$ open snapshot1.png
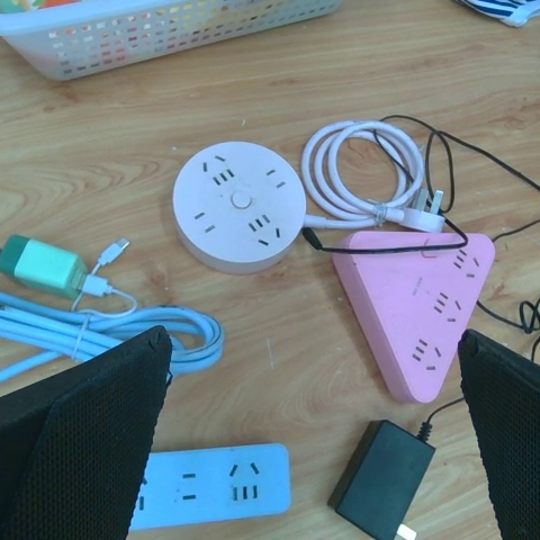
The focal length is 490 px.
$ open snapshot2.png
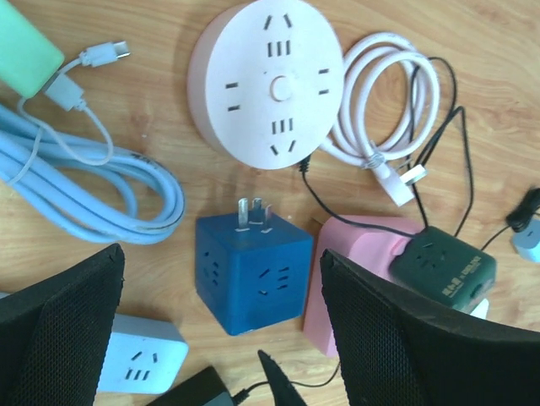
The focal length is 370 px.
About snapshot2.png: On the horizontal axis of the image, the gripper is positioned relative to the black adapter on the left.
